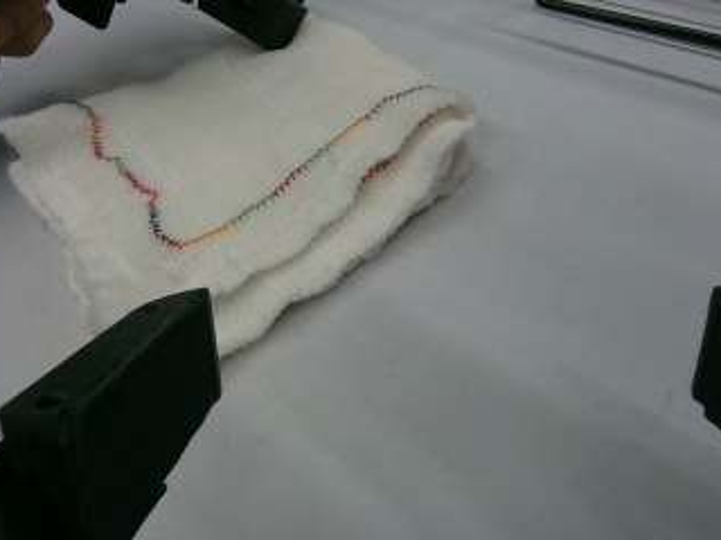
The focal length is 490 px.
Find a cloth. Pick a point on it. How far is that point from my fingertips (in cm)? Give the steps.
Where the fingertips would meet: at (447, 298), depth ≈ 11.2 cm
Cloth: at (228, 178), depth ≈ 17.1 cm
Forward = object depth - fingertip depth = 17.1 - 11.2 = 5.9 cm
Right of the fingertips ≈ -7.2 cm
Down from the fingertips ≈ -3.8 cm
Distance = √(forward² + right² + down²) = √(5.9² + (-7.2)² + (-3.8)²) = 10.1 cm
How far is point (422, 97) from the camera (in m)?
0.17
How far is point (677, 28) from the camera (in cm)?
19.9
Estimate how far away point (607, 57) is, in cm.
19.9
